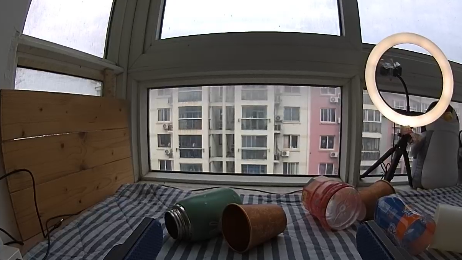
1. What's the depth to the brown cup at x=270, y=223 in m? Leave out the unit.
0.332
2. Could you check which is nearer to the camera, the wooden board at x=112, y=143 or the green flask?
green flask
3. how big is the brown cup at x=270, y=223 lengthwise
Measure in m. Leave out the unit.
0.097
